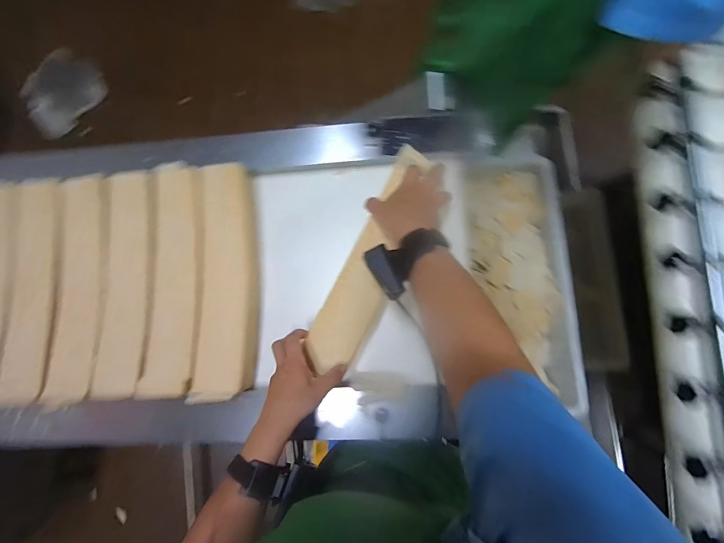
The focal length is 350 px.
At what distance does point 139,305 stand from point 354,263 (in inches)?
13.83

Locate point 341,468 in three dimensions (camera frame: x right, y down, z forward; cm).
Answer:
(-3.2, 29.4, 51.6)

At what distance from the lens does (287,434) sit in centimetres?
42.0

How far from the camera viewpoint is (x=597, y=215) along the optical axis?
52.67 inches

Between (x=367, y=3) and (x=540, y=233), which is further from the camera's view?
(x=367, y=3)

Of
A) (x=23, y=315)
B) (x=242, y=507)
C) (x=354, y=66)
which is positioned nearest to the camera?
(x=242, y=507)

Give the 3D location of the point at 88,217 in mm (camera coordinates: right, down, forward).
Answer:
(-476, -93, 597)

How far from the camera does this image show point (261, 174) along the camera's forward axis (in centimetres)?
60.8

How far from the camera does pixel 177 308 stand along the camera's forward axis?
1.896 feet

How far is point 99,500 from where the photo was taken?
56.28 inches

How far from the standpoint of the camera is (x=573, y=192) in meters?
1.40

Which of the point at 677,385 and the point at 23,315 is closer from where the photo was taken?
the point at 677,385

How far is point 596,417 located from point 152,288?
5.042ft

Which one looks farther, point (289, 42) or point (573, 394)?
point (289, 42)

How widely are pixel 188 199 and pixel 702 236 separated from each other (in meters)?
0.81

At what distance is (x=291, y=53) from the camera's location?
7.592 feet

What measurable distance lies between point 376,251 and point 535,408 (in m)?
0.25

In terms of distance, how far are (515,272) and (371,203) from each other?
597 millimetres

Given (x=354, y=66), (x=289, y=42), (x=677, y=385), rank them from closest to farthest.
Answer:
(x=677, y=385) → (x=289, y=42) → (x=354, y=66)

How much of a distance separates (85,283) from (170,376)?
21.2 cm

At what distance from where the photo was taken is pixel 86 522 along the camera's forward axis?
4.634 feet

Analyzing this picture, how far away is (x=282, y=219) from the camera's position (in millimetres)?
676

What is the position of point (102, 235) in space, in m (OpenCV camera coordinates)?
(-0.442, -0.060, 0.586)
